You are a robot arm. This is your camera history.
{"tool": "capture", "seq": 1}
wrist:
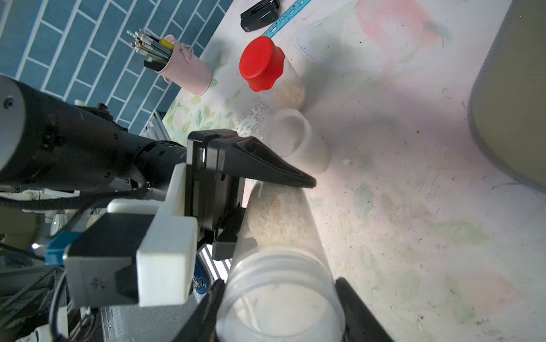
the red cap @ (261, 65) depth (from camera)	28 centimeters
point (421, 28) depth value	30 centimeters
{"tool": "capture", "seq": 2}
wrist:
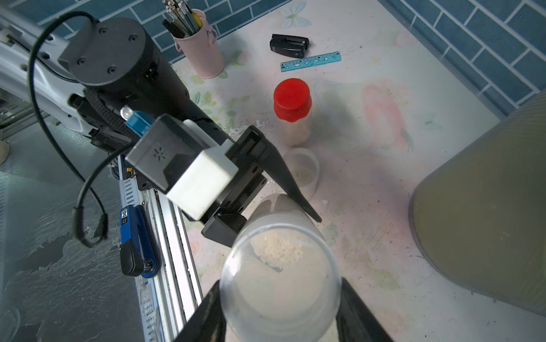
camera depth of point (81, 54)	14 centimeters
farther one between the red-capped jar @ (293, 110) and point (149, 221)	point (149, 221)
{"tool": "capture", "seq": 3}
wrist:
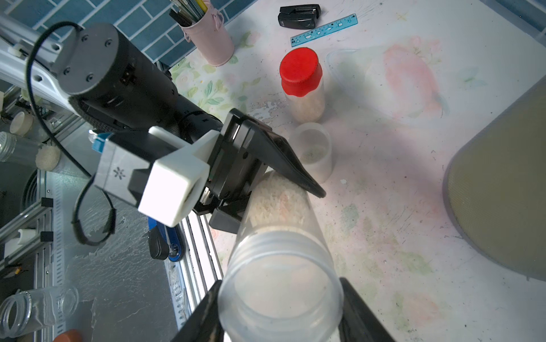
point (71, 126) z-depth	69 centimeters
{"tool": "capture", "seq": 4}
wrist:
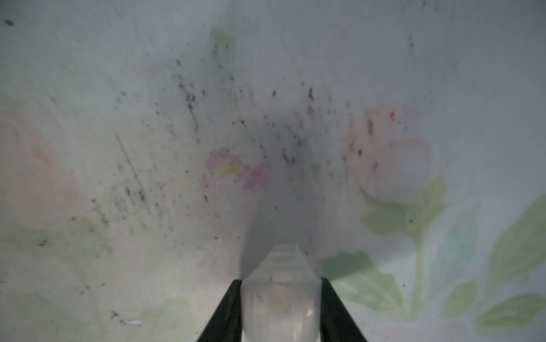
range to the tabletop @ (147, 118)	8 centimeters
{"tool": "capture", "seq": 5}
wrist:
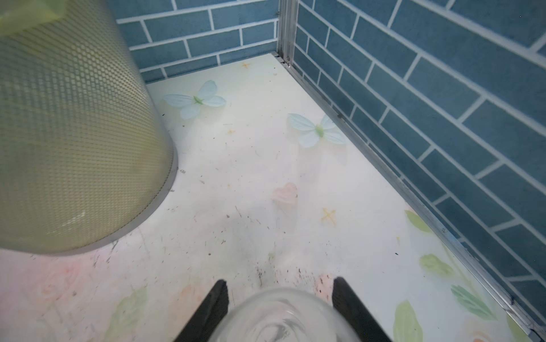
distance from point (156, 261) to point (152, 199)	7 centimeters
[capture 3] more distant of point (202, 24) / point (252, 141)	point (202, 24)
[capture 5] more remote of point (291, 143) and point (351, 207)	point (291, 143)
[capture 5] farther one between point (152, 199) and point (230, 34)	point (230, 34)
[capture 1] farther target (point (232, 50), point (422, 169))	point (232, 50)
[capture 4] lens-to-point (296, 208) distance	9 centimeters
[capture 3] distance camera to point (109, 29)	15 centimeters
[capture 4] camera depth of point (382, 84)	8 centimeters
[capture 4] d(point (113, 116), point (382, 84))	11 centimeters
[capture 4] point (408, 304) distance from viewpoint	11 centimeters
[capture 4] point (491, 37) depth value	7 centimeters
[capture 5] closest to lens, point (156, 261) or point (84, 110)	point (84, 110)
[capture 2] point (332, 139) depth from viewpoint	45 centimeters
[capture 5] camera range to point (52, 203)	16 centimeters
